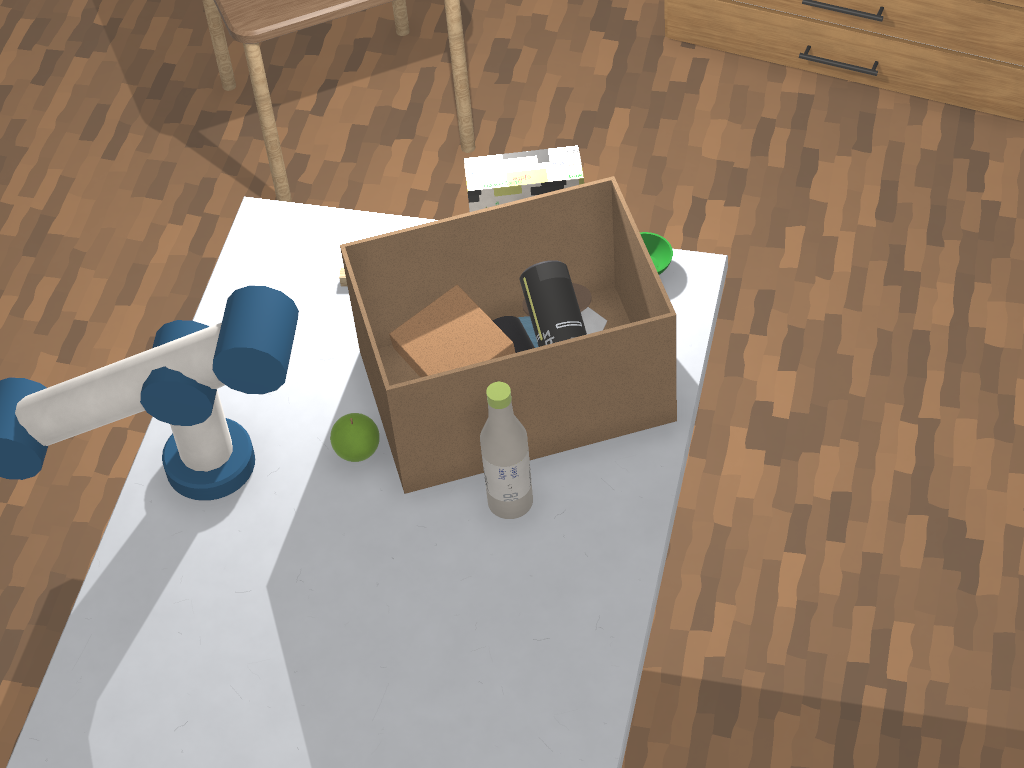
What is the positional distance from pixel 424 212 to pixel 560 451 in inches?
51.14

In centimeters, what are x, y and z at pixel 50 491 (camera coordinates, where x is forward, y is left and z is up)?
(359.5, 80.6, -18.8)

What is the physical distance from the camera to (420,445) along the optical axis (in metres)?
2.660

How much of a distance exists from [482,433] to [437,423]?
0.072 meters

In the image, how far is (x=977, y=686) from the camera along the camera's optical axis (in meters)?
3.238

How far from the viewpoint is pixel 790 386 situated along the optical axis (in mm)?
3638

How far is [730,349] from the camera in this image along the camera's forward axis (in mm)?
3699

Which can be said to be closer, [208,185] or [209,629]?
[209,629]

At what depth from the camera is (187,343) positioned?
2568mm

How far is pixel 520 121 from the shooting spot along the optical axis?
4.101 m

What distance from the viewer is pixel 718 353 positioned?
12.123 feet

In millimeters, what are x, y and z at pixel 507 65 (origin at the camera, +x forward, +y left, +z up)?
(4207, 9, 651)

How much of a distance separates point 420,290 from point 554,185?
0.234 m

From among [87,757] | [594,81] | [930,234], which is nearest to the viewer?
[87,757]

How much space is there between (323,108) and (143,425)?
843 millimetres

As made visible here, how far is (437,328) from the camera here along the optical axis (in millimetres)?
2711
